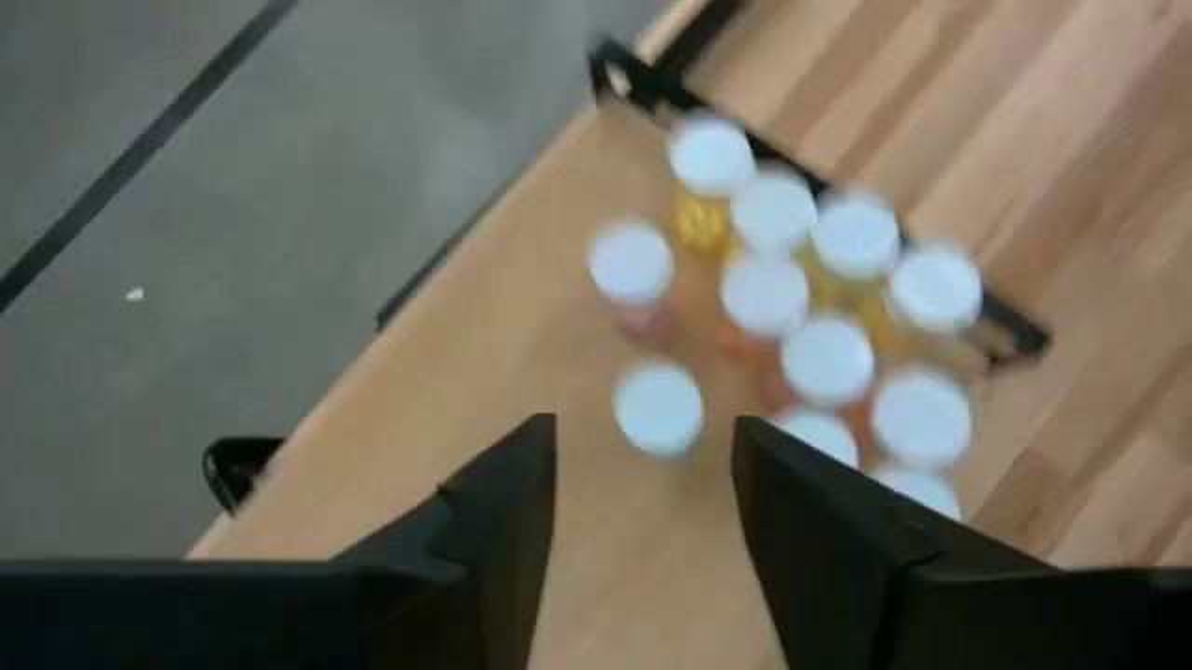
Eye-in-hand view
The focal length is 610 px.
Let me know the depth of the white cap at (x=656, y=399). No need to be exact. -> 7in
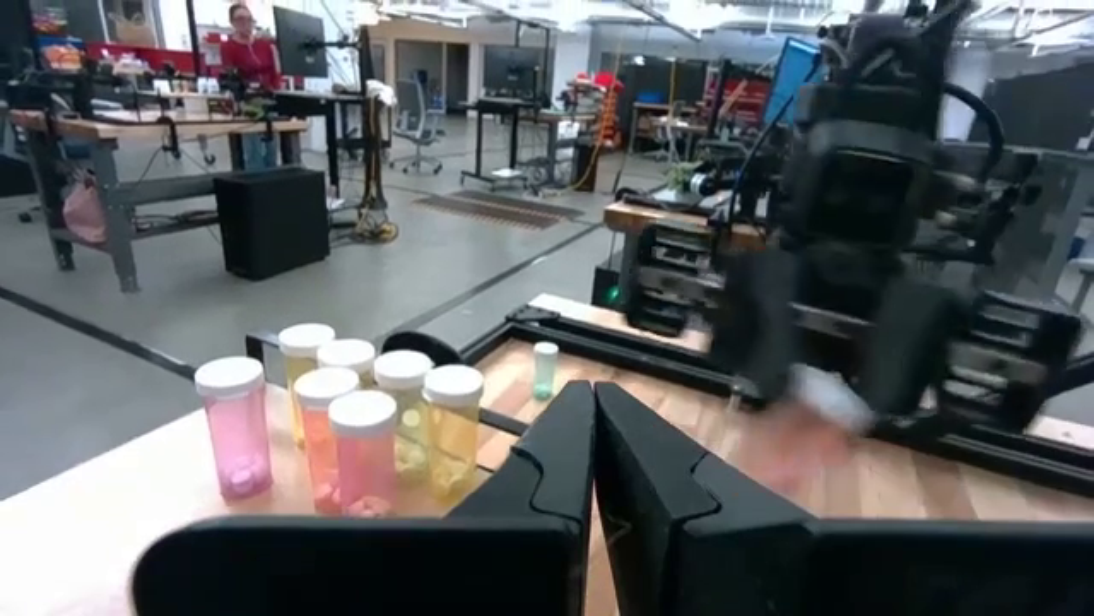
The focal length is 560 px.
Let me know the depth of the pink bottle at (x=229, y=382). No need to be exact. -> 9in
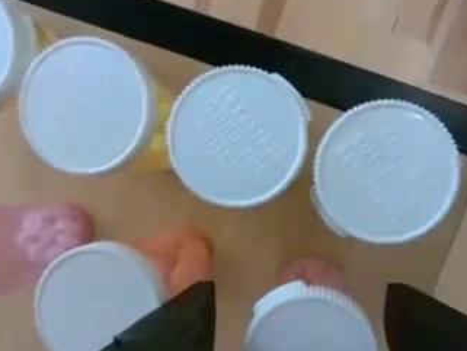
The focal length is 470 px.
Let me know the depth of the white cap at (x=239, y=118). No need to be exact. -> 3in
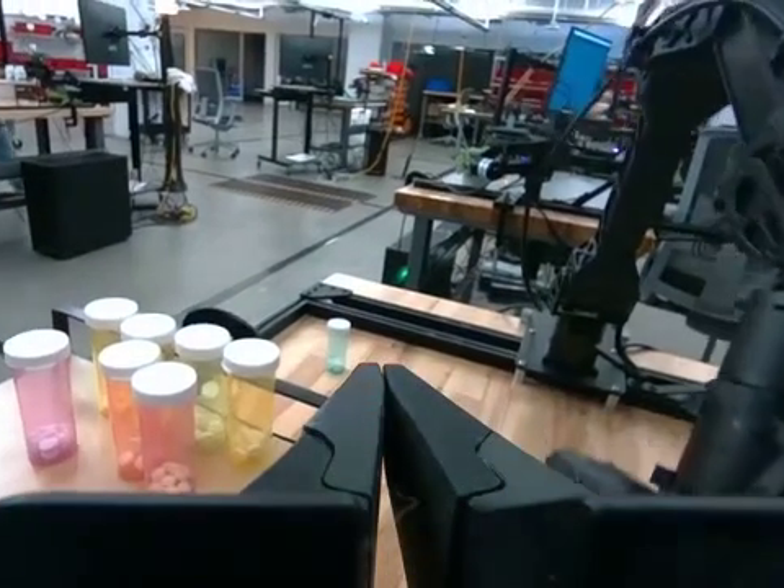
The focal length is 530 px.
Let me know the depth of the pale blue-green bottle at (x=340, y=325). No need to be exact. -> 25in
